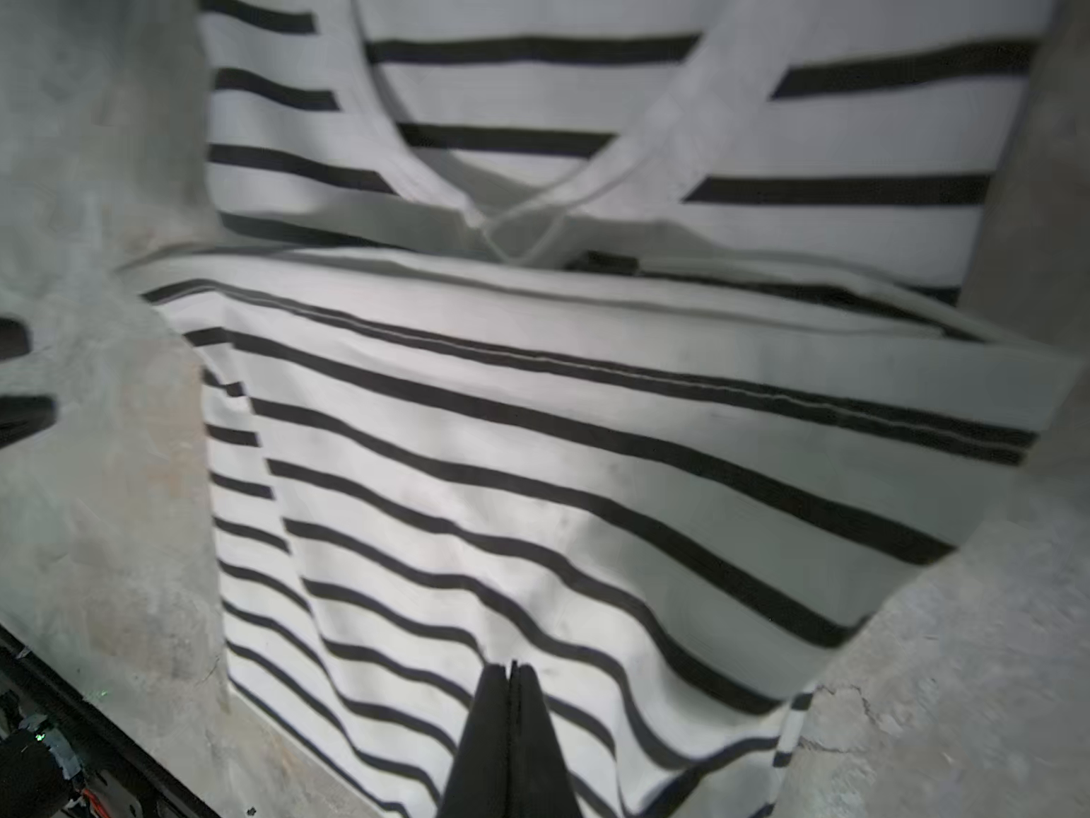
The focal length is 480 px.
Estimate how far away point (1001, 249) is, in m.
0.086
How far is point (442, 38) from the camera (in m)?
0.114
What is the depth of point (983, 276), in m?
0.088
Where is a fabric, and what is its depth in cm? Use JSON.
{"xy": [531, 133], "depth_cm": 11.2}
